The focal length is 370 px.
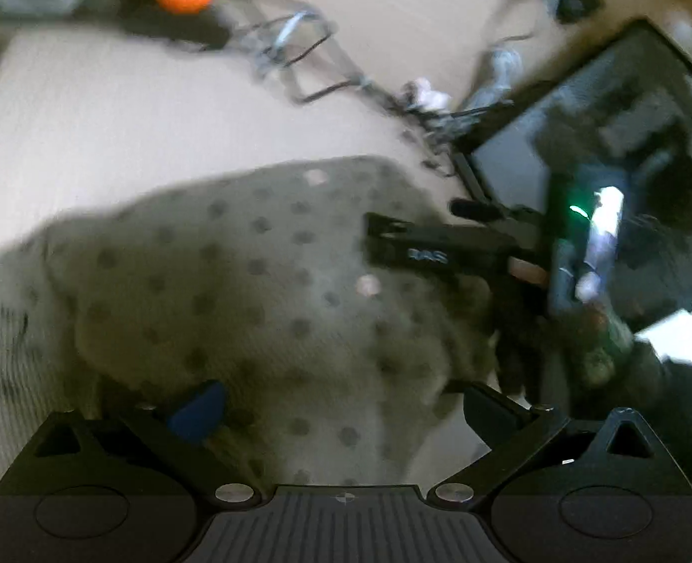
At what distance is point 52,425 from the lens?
2.72 inches

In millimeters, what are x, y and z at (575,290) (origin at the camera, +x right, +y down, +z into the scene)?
(147, 5, 207)

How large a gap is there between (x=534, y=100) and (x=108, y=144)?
53.7 centimetres

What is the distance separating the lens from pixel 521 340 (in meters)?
0.242

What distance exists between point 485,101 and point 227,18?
1.324 ft

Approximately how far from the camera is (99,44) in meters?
0.215

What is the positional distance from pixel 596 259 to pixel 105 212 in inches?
11.81

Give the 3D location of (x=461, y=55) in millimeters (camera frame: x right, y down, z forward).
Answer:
(168, -329, 450)

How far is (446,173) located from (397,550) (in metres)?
0.533

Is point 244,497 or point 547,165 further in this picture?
point 547,165

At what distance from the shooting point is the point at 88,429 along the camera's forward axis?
0.071 metres

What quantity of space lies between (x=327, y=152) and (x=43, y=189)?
0.252 meters

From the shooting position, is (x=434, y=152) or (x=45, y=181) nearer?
(x=45, y=181)

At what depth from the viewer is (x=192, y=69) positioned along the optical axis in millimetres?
274

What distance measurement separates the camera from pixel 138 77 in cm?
23.1

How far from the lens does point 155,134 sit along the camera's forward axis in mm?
220

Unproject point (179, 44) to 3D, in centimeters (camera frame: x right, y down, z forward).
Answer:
(-15.7, -22.7, 27.5)

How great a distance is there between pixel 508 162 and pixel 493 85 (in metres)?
0.125

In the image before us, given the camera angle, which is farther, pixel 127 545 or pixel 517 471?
pixel 517 471

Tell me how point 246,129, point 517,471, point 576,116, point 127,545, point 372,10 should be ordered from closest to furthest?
point 127,545 < point 517,471 < point 246,129 < point 372,10 < point 576,116

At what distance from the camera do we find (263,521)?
53mm

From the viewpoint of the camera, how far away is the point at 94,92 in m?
0.198

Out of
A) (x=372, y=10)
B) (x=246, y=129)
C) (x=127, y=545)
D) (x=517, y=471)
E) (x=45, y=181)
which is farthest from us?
(x=372, y=10)
